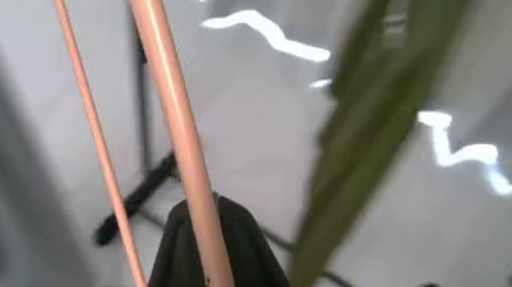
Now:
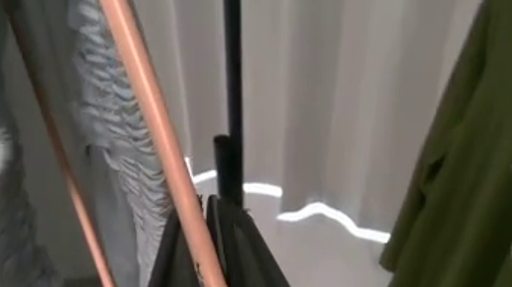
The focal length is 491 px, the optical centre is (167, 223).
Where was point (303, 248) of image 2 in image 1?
[225, 57]
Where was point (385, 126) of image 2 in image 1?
out of view
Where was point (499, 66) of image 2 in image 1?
out of view
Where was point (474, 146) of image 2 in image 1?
out of view
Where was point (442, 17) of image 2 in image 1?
out of view
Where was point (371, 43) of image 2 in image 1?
out of view
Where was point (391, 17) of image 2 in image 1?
out of view
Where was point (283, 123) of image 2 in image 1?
out of view
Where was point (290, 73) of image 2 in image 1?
out of view
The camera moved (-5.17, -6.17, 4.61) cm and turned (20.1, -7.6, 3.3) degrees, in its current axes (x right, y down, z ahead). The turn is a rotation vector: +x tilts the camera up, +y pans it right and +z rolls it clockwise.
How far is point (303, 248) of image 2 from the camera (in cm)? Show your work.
Same point in image 1: (225, 57)
Lens distortion: small
With the camera's turn undone = (225, 57) rotated by (-20.1, 7.6, -3.3) degrees = (283, 229)
Disparity in x = 283 - 303 = -20 px
Pixels from centre = 283 - 167 = 116 px
Depth = (focal length * move right - pixels from centre * move ahead) / disparity = (491 * (-5.17) - 116 * 4.61) / (-20) = (-2538.47 - 534.76) / (-20) = -3073.23 / (-20) = 153.7 cm
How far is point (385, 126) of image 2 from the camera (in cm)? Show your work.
Same point in image 1: out of view, so can't triangulate
Estimated depth: about 129.3 cm
